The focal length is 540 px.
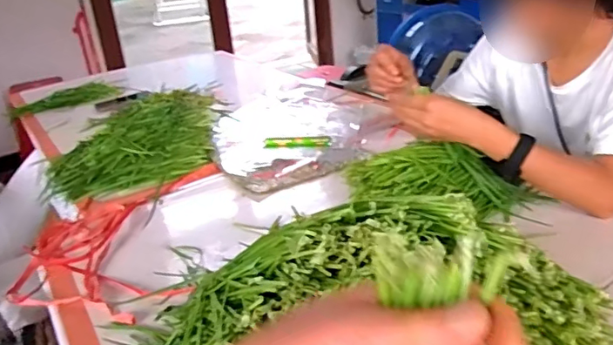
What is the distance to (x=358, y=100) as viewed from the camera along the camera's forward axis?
1.375 m

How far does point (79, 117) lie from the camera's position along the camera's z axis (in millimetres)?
1479

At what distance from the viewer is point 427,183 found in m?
0.807

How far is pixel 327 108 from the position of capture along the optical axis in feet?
4.310

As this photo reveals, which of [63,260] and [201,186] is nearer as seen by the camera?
[63,260]

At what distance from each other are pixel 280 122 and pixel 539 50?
1.844 ft

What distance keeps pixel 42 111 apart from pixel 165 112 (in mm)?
587

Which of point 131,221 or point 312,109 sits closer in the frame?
point 131,221

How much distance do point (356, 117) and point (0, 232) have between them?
0.886 m

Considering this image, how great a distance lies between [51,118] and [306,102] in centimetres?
70.0

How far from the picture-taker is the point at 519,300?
505mm

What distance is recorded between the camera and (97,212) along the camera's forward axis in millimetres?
915

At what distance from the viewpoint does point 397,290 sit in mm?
218

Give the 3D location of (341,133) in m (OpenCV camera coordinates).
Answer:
(0.077, -0.084, 1.175)

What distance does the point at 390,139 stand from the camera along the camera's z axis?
115.6cm

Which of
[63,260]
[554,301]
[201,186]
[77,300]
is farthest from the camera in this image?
[201,186]

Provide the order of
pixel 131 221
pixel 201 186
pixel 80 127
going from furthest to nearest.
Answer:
pixel 80 127 > pixel 201 186 > pixel 131 221

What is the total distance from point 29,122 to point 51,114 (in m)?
0.066

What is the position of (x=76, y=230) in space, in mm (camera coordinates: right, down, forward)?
(-363, 91, 855)

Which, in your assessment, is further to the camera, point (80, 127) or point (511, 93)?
point (80, 127)

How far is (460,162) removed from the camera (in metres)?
0.852

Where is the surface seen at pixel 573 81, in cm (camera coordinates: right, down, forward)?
(45.4, -15.5, 92.2)

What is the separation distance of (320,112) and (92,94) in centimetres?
76.5
